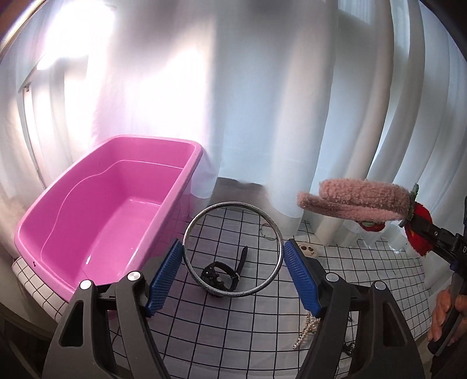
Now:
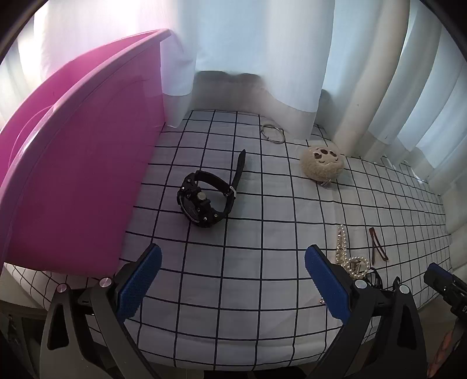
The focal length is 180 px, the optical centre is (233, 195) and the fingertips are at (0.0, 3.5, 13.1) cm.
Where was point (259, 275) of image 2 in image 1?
[251, 329]
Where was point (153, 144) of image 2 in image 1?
[181, 232]
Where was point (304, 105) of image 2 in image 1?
[293, 212]
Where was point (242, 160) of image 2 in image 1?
[244, 253]
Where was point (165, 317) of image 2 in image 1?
[184, 351]
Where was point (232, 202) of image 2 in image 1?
[236, 283]
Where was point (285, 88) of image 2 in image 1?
[281, 197]
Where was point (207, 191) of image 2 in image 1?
[219, 273]
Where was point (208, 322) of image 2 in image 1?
[214, 356]
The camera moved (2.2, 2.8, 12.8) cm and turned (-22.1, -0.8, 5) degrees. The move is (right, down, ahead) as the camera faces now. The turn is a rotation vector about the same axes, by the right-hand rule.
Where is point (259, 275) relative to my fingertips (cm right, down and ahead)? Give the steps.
Same point in image 1: (251, 329)
Lens distortion: too large to triangulate
Depth by eye ≈ 20.2 cm
Right of the camera ≈ 3.2 cm
Down from the camera ≈ 9.8 cm
Offset = (right, down, depth) − fingertips = (3.2, 9.8, 20.2) − (0.0, 3.5, 13.1) = (3.2, 6.3, 7.1) cm
Would the fingertips close on that exact spot? no
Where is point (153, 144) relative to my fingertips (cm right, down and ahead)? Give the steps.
Same point in image 1: (181, 232)
Lens distortion: too large to triangulate
Depth by eye ≈ 27.8 cm
Right of the camera ≈ -13.8 cm
Down from the camera ≈ -8.8 cm
Offset = (right, down, depth) − fingertips = (-13.8, -8.8, 27.8) − (0.0, 3.5, 13.1) = (-13.8, -12.3, 14.7) cm
Would the fingertips close on that exact spot? no
